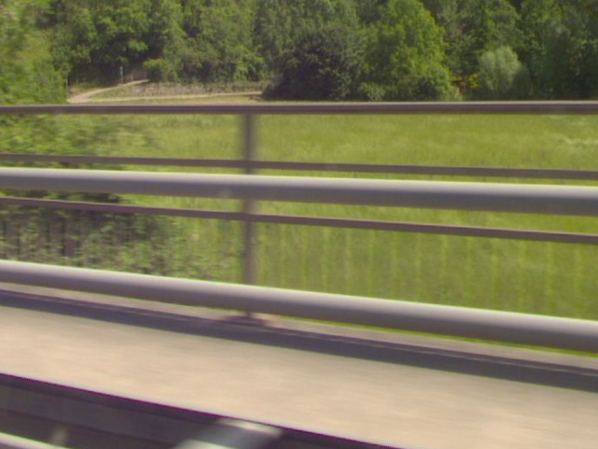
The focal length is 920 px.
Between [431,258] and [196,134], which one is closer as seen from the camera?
[431,258]

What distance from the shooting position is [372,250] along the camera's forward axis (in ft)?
88.7

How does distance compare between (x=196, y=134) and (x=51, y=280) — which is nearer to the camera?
(x=51, y=280)

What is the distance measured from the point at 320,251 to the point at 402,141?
33004mm

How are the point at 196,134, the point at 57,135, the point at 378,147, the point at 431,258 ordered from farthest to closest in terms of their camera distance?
1. the point at 196,134
2. the point at 378,147
3. the point at 431,258
4. the point at 57,135

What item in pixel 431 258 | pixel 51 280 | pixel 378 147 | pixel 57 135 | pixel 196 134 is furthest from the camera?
pixel 196 134

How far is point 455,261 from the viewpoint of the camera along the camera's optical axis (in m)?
25.5

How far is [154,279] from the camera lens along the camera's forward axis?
10375 mm

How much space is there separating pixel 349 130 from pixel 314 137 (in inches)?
228

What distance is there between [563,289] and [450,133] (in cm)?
4251

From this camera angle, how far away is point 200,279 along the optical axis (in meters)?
10.5

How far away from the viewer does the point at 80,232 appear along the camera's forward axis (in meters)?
10.2

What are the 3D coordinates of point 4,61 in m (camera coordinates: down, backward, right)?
(-2.14, -12.06, -4.05)

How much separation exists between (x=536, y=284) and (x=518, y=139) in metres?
38.3

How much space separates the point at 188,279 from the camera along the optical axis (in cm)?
1043

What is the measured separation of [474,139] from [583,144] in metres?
6.60

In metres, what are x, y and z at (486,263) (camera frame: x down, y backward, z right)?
(0.93, -25.43, 4.89)

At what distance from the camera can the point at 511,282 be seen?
23385 mm

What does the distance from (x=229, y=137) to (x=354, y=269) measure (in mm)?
37177

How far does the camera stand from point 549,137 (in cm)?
6324

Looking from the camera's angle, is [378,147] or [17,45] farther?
[378,147]

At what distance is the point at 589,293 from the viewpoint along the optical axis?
2292cm

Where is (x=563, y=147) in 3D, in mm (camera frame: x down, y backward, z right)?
(-4595, -56492, 15511)
